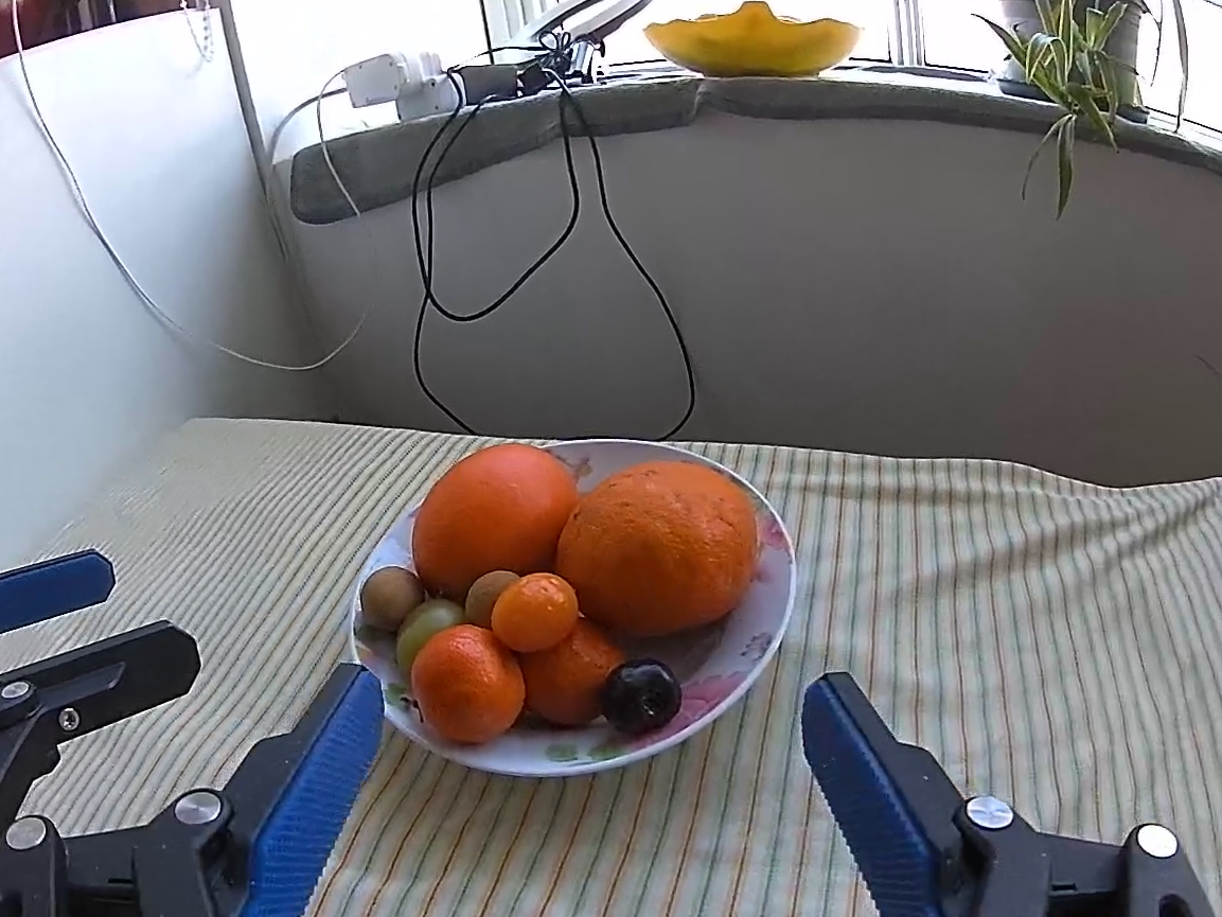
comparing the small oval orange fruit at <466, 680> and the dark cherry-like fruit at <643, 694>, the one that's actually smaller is the dark cherry-like fruit.
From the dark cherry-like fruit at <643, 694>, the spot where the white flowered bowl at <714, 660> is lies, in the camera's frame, 2.8cm right, 0.3cm up and 3.0cm forward.
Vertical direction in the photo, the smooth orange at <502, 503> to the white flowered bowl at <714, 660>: down.
